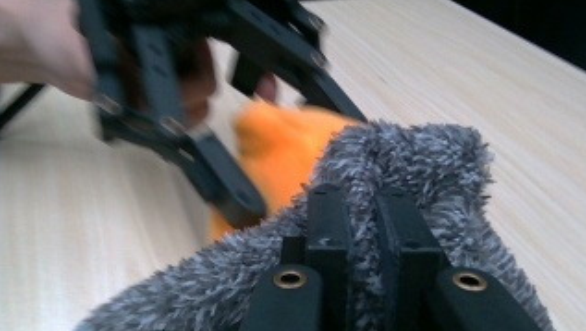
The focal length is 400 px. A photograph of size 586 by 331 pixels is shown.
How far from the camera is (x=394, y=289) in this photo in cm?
7.1

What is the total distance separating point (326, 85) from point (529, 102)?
0.32 m

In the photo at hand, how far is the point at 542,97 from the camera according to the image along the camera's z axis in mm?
416

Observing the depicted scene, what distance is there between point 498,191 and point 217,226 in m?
0.24

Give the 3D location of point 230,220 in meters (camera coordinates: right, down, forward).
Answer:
(-0.022, 0.020, 0.146)

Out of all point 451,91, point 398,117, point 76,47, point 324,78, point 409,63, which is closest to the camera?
point 324,78

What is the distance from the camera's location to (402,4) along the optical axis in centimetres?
59.9

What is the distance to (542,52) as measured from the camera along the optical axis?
1.654 feet

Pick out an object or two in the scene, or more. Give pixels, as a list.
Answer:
- grey cloth (405, 161)

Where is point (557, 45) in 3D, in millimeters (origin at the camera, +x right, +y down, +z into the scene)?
(956, -435, 1413)

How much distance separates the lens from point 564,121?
383 millimetres

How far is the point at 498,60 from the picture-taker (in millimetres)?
480

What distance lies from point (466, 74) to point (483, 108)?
2.70 inches

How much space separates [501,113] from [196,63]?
1.015 ft

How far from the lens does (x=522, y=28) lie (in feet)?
4.72

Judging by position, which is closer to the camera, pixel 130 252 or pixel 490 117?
pixel 130 252

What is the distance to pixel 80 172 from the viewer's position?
29.3 cm

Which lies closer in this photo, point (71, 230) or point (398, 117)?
point (71, 230)
